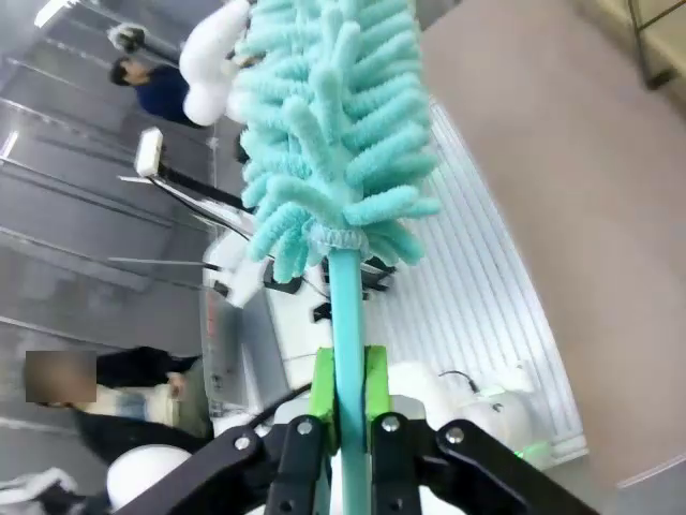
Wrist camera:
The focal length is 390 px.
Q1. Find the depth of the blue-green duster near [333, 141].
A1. 0.11 m

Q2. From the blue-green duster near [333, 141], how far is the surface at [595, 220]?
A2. 0.64 m

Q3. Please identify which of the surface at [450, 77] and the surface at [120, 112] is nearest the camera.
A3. the surface at [450, 77]

